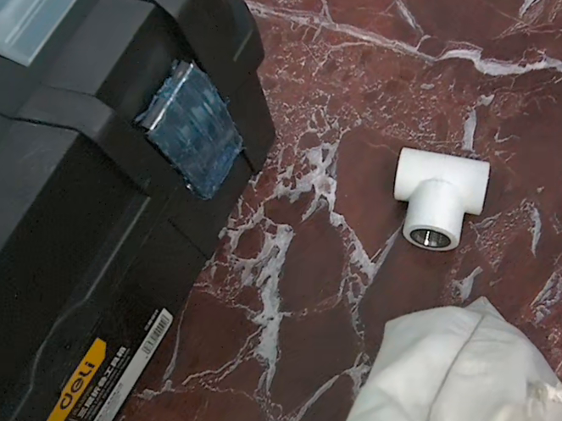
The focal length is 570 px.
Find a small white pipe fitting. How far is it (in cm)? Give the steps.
Pixel: (438, 181)
Edge pixels: (394, 194), (481, 209)
Span in the image = sqrt((481 - 394)^2 + (209 - 194)^2) = 88 px
True span: about 6.0 cm
Distance = focal length * true span / span in the image = 570 * 6.0 / 88 = 38.9 cm
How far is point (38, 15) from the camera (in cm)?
26.5
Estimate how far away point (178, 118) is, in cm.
30.3
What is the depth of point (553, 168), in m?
0.413
